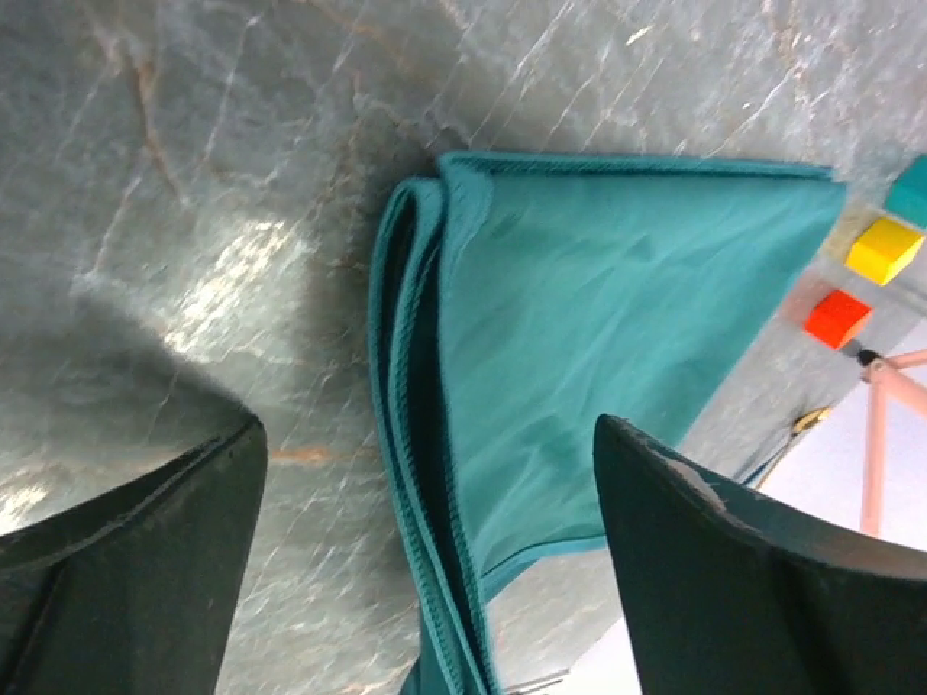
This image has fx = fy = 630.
Input: In which direction and by how much should the end effector translate sideways to align with the yellow cube? A rough figure will do. Say it as you would aloud.
Output: Right two hundred sixty-eight millimetres.
Input: Relative to my fingertips, how far to the side is the soft teal-green cloth napkin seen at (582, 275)? A rough figure will do. Say it as you would aloud.
Output: Right forty-seven millimetres.
Input: How far must the jaws travel forward to reach the level of the soft teal-green cloth napkin? A rough figure will do. Say it as you would aloud.
Output: Fifty-four millimetres.
Input: Robot, how far forward along the gripper's axis is the yellow cube from your fingertips? A rough figure will do. Say it as you would aloud.
Output: One hundred ninety-five millimetres.
